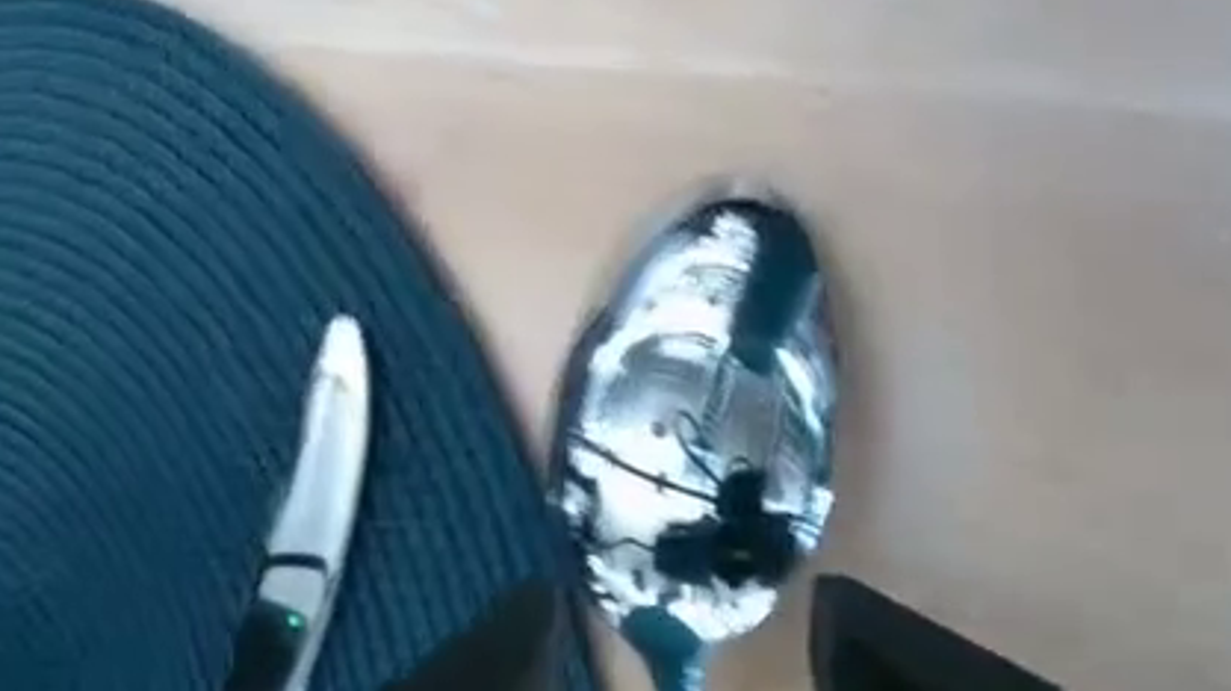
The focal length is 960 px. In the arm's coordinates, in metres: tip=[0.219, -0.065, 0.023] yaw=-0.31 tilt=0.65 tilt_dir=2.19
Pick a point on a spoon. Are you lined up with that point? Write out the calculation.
Spoon: at (698, 456)
Spot straight below the gripper: (743, 606)
Error right in the picture ≈ -0.004 m
Error up in the picture ≈ 0.019 m
Picture right, in the arm's axes = (cos(yaw), sin(yaw)) = (cos(-0.31), sin(-0.31)) = (0.952, -0.305)
Picture up, in the arm's axes = (-sin(yaw), cos(yaw)) = (0.305, 0.952)
Move = error right · picture right + error up · picture up = -0.004 · (0.952, -0.305) + 0.019 · (0.305, 0.952) = (0.002, 0.019) m
Goal = tip + move = (0.219, -0.065) + (0.002, 0.019) = (0.221, -0.046) m
Distance to move = √(0.002² + 0.019²) = 0.019 m
Lined up (within 0.02 m)? 0.019 < 0.02, so yes
